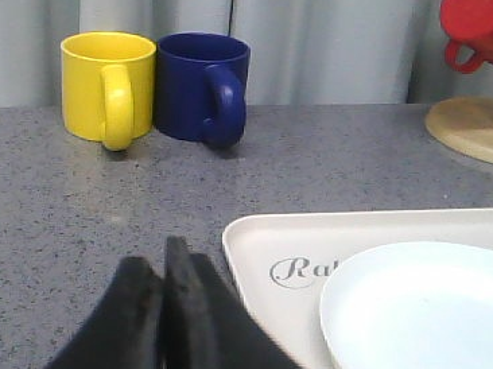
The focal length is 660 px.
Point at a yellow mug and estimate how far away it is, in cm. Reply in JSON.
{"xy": [108, 65], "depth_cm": 57.5}
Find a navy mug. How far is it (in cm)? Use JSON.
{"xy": [201, 68], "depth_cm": 58.0}
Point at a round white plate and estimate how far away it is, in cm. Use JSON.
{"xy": [461, 344], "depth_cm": 38.3}
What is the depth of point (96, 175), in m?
0.554
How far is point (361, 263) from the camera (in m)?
0.423
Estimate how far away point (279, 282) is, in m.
0.432
